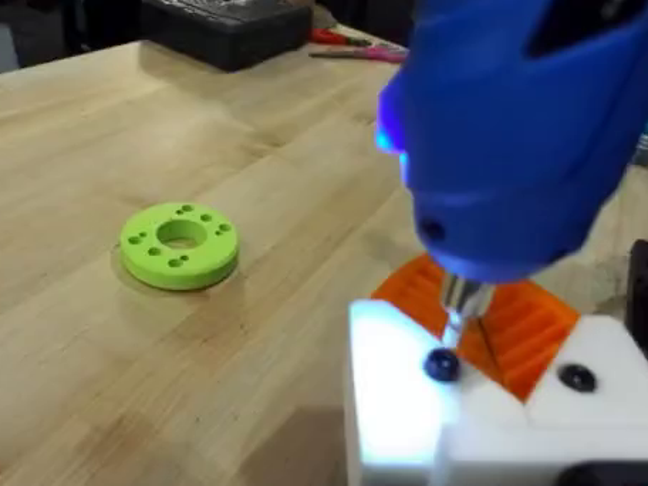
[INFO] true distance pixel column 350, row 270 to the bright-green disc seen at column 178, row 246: 0.142 m
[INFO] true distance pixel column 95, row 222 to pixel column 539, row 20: 0.407 m
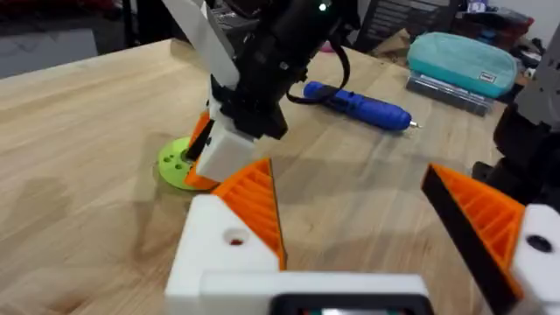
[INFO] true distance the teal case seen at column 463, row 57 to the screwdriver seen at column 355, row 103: 0.353 m
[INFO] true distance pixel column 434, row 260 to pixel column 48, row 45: 1.555 m
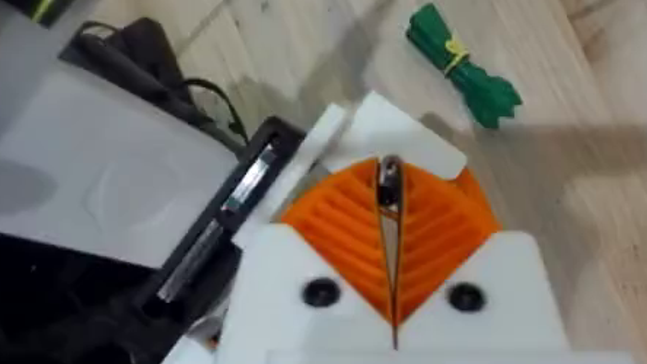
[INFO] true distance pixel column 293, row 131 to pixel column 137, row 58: 0.273 m
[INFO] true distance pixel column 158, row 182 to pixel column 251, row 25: 0.251 m
